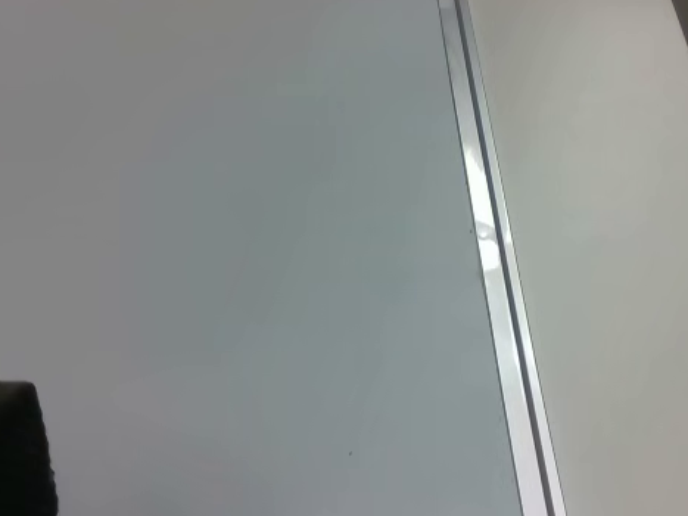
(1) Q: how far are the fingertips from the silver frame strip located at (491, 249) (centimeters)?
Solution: Roughly 36.0 cm.
